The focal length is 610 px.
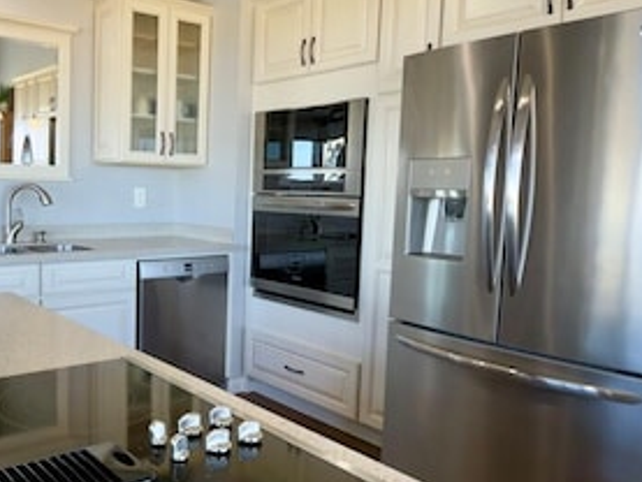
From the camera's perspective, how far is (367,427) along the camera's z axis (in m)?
2.86

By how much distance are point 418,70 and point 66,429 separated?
72.8 inches

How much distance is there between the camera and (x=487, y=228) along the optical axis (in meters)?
2.12

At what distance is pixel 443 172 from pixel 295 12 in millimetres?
1268

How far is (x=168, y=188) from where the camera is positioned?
3.56 metres

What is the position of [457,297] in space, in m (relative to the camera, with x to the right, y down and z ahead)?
(0.42, 0.19, 2.22)

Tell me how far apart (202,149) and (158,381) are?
2.38 m

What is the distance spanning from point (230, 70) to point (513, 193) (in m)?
1.74

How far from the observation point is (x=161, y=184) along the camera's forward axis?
3514mm

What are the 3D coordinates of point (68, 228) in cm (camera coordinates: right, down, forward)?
(-139, -7, 311)

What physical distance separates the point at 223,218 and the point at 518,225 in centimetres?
166

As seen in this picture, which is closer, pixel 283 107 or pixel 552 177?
pixel 552 177

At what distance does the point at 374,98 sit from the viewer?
2.73 metres

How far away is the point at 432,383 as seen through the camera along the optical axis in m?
2.31

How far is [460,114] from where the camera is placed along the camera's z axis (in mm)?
2206

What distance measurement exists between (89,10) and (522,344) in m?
2.62

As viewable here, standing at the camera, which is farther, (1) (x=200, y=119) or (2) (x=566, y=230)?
(1) (x=200, y=119)

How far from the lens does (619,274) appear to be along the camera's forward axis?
1.93 metres

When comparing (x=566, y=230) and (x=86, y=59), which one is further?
(x=86, y=59)

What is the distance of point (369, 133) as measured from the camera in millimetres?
2744

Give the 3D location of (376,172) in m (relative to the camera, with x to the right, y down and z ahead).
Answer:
(0.20, -0.29, 2.75)
